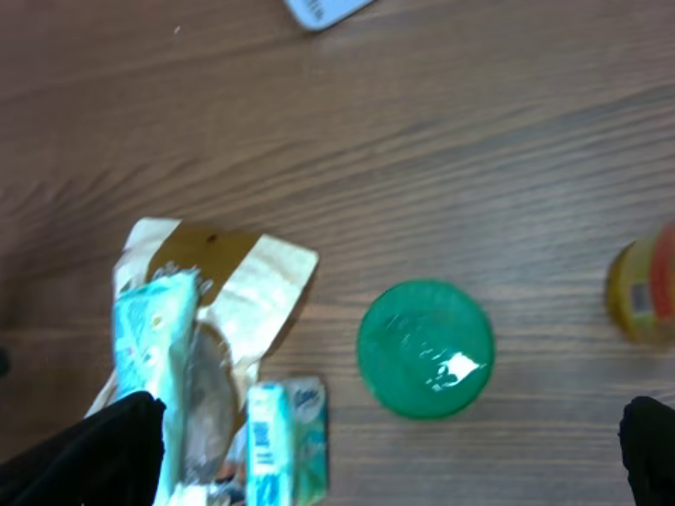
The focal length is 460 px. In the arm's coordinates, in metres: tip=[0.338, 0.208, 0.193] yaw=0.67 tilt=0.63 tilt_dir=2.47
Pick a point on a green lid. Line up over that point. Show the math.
Green lid: at (425, 335)
Spot straight below the gripper: (447, 375)
Gap right in the image ≈ -0.010 m
Gap up in the image ≈ 0.018 m
Image right, in the arm's axes = (cos(yaw), sin(yaw)) = (cos(0.67), sin(0.67)) = (0.784, 0.621)
Image up, in the arm's axes = (-sin(yaw), cos(yaw)) = (-0.621, 0.784)
Move = gap right × image right + gap up × image up = -0.010 × (0.784, 0.621) + 0.018 × (-0.621, 0.784) = (-0.019, 0.008) m
New position = tip + move = (0.338, 0.208) + (-0.019, 0.008) = (0.319, 0.216) m
Distance to move = √((-0.019)² + 0.008²) = 0.021 m
Lined up before the move (within 0.02 m)? 0.021 ≥ 0.02, so no
